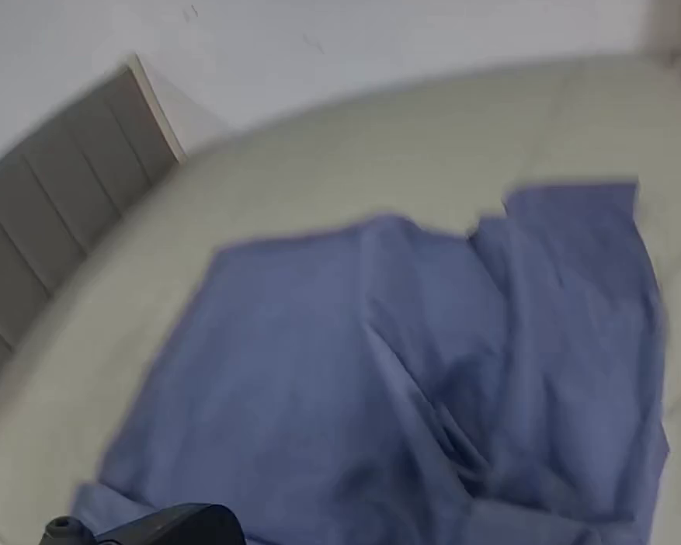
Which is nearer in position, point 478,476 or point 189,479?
point 478,476

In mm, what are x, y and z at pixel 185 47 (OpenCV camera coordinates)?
(-511, -660, 1214)

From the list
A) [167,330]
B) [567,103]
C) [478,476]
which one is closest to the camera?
[478,476]

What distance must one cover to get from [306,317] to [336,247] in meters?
0.104

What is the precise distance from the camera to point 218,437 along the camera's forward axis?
38.7cm

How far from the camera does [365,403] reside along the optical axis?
343mm

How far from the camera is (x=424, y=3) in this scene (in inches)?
37.11

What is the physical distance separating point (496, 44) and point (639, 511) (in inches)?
41.63

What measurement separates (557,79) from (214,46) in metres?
0.948

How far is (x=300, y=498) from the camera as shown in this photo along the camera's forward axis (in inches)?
11.76

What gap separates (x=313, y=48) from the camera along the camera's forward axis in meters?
1.110

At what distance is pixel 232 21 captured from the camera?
1120 mm

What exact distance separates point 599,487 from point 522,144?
1.665ft

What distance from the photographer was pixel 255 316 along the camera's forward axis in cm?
50.0

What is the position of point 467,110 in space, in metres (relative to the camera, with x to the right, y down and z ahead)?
(0.221, -0.306, 0.766)

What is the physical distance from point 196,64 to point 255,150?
1.455 ft

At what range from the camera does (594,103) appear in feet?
2.056

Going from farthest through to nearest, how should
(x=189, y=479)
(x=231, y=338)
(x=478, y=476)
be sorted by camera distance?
1. (x=231, y=338)
2. (x=189, y=479)
3. (x=478, y=476)

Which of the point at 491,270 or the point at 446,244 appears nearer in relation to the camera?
the point at 491,270

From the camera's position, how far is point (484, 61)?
98.5 centimetres

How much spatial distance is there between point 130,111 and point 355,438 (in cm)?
130.2

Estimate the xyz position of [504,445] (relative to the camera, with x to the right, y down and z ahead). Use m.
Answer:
(0.101, 0.112, 0.254)

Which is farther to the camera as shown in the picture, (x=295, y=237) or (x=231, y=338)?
(x=295, y=237)
